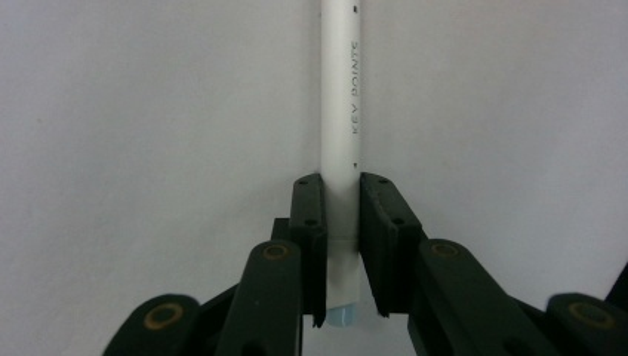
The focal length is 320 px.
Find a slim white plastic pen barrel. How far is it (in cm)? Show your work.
Pixel: (342, 111)
Edge pixels: (320, 163), (357, 163)
Size in pixels = 357 - 320 = 37 px
True size ≈ 1.0 cm
Depth = focal length × true size / size in pixels = 320 × 1.0 / 37 = 8.6 cm
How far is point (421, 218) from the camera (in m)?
0.113
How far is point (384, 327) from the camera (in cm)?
11.3
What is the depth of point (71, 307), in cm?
10.7
